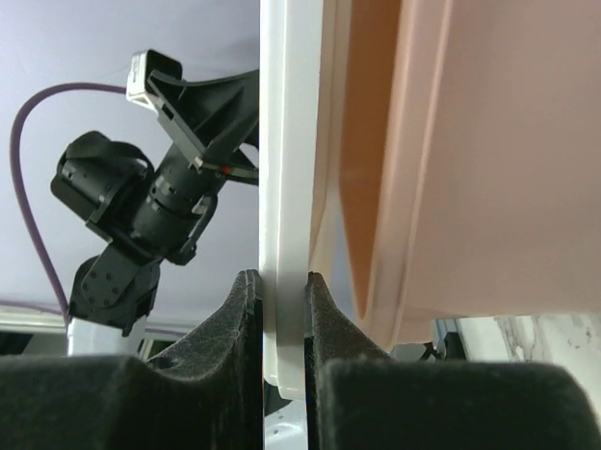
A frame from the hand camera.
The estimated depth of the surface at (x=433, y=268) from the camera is 6 in.
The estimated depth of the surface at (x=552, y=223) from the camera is 6 in.
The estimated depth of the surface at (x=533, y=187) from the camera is 5 in.
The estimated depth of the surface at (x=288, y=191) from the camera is 4 in.
